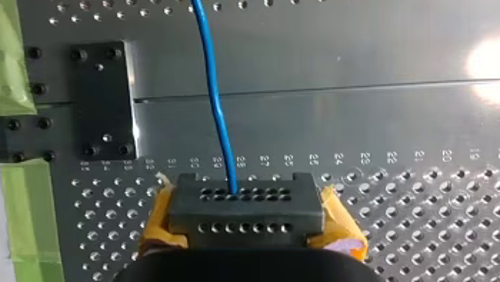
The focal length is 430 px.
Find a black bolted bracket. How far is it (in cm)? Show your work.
Location: (97, 65)
Opposite edges: (94, 44), (109, 159)
Span in the image = √((109 − 94)² + (159 − 44)²) = 116 px
Physical span ≈ 9.7 cm
Depth = focal length × physical span ÷ span in the image = 430 × 9.7 ÷ 116 = 36.0 cm
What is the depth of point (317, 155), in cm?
34.7
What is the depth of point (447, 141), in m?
0.329
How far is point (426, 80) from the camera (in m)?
0.324
